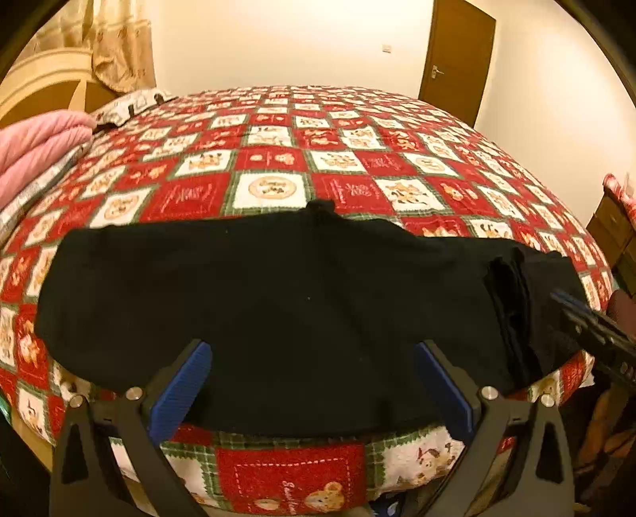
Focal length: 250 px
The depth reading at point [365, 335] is 142 mm.
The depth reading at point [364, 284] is 161 mm.
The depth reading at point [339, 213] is 233 mm.
